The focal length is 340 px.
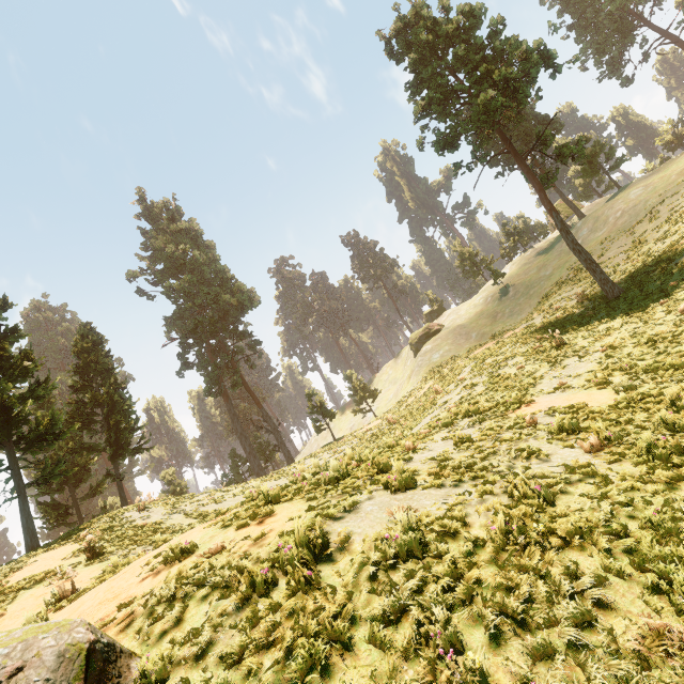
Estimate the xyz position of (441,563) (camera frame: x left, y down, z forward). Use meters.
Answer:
(-1.25, 2.78, 4.28)

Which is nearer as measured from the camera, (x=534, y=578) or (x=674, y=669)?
(x=674, y=669)

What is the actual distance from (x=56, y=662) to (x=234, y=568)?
207cm

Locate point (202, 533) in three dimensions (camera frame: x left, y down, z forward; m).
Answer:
(2.81, 3.86, 6.88)

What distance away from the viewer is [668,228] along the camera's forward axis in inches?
909

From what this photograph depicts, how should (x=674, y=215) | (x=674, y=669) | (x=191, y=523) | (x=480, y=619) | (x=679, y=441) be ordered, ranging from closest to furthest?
(x=674, y=669)
(x=480, y=619)
(x=679, y=441)
(x=191, y=523)
(x=674, y=215)

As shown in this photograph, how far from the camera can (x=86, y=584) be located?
9594mm

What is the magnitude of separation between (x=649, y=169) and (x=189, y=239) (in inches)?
3275

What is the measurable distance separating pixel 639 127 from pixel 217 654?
116 meters

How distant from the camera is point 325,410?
3600 cm

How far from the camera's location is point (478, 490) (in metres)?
5.90

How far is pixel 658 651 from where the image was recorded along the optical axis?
2.87 meters

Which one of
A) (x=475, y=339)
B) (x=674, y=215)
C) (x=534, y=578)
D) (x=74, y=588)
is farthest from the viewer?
(x=475, y=339)

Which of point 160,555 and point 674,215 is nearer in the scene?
point 160,555

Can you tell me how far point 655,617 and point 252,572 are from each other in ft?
14.3

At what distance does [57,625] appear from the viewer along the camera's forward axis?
3.44 meters

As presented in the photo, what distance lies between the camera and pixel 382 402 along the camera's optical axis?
58281 mm

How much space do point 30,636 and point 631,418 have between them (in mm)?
10414

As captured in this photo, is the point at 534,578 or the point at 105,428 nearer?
the point at 534,578

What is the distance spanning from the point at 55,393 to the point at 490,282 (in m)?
71.4

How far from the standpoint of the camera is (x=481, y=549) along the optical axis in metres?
4.42

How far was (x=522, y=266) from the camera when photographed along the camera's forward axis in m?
46.8

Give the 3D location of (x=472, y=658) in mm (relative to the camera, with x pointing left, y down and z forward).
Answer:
(-1202, 2910, 3141)
